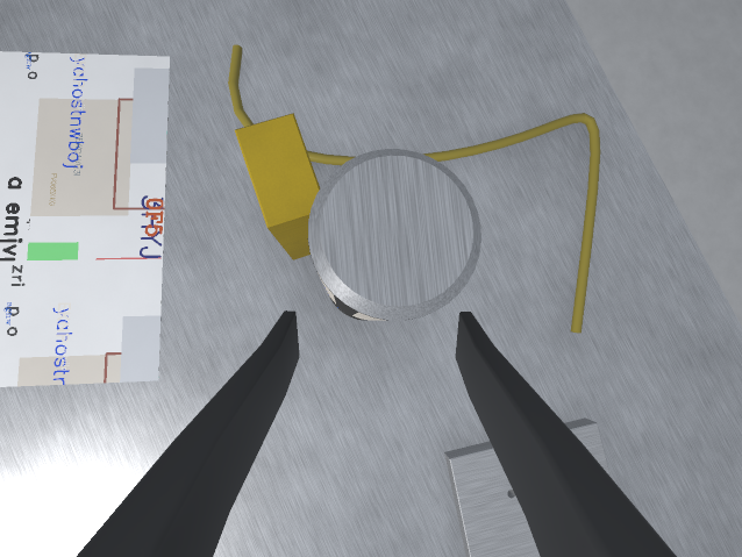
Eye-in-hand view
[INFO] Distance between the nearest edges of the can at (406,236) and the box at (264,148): 0.4 centimetres
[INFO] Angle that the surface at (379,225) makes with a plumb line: 90 degrees
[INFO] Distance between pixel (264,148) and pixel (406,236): 8.6 centimetres
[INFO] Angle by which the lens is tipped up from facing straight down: 8 degrees
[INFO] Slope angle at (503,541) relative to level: 0 degrees
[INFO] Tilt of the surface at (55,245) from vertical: 90 degrees
